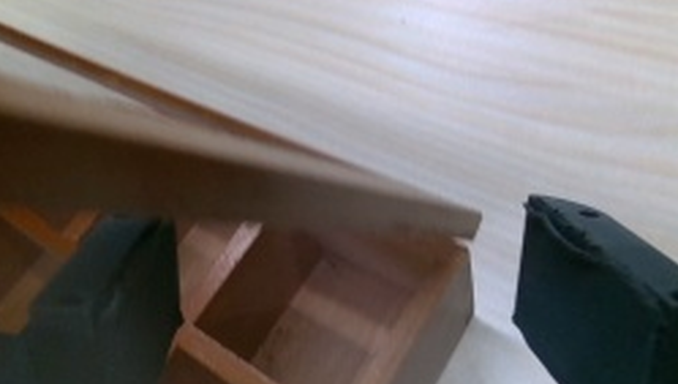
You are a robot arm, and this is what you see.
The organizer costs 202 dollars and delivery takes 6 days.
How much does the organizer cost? 202 dollars
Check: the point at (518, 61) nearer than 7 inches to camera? No
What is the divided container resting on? It is resting on a pale surface with a wood-grain look.
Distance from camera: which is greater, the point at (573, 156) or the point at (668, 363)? The point at (573, 156)
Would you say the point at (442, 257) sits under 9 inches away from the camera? Yes
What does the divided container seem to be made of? Brown wood
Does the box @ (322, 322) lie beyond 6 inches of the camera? Yes
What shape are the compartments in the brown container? They look rectangular.
